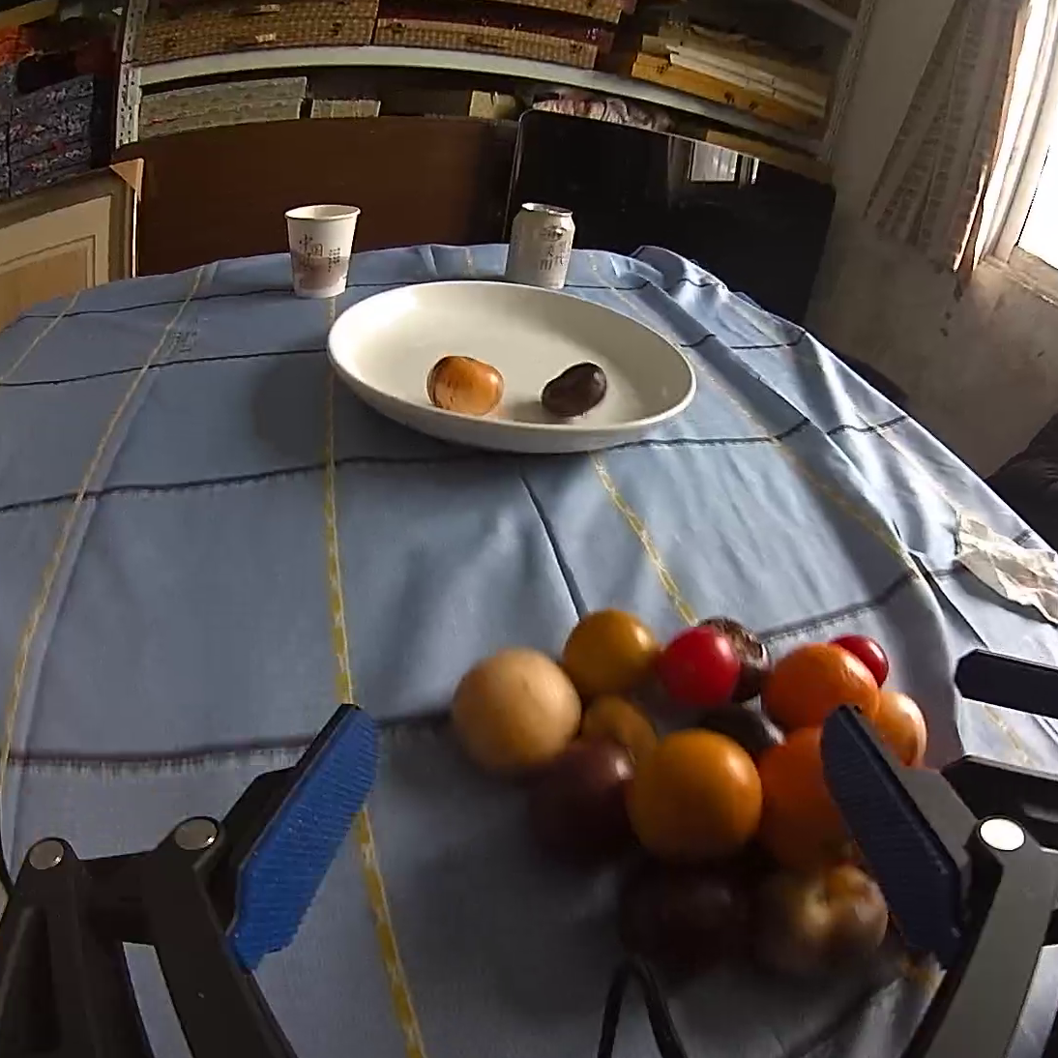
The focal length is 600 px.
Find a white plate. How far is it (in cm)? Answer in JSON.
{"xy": [389, 340], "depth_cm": 40.3}
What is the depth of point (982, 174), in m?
1.013
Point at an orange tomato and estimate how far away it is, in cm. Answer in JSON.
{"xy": [812, 681], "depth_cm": 20.9}
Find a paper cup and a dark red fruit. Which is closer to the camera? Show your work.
Paper cup: pixel (324, 226), depth ≈ 44.2 cm
Dark red fruit: pixel (700, 667), depth ≈ 20.7 cm
Depths: 20.7 < 44.2
Answer: dark red fruit
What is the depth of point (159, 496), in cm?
25.6
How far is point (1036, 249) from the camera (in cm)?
115.0
